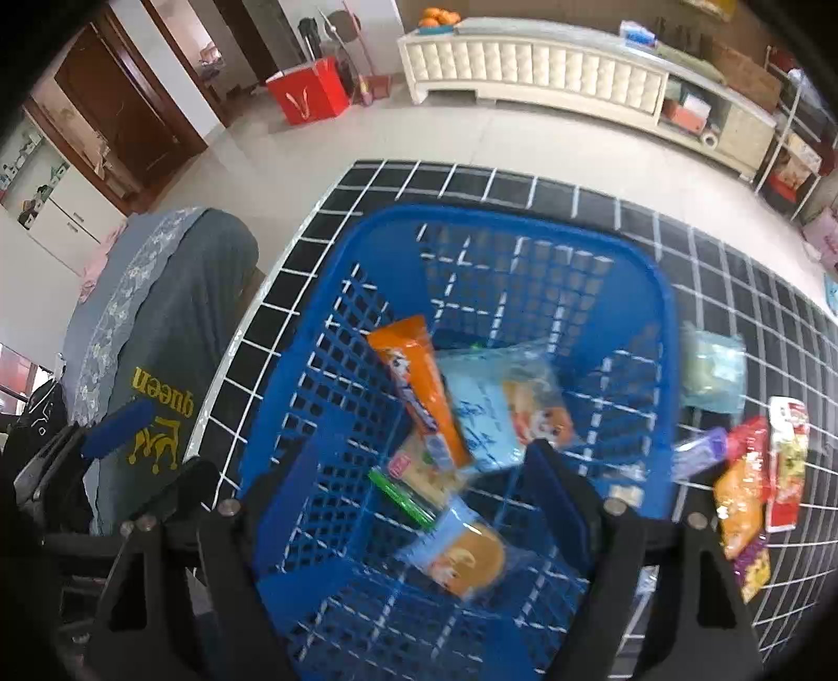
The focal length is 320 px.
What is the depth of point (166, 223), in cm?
52.4
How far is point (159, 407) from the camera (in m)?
0.435
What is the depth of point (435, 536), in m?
0.191
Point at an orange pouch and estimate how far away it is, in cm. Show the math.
Pixel: (403, 343)
Edge pixels: (393, 323), (443, 470)
Apparent span = √((443 − 393)² + (470 − 323)²) = 155 px
Physical span ≈ 10.2 cm
Distance from the camera = focal length × physical span / apparent span = 320 × 10.2 / 155 = 21.1 cm
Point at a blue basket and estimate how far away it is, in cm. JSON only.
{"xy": [373, 625], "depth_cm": 19.3}
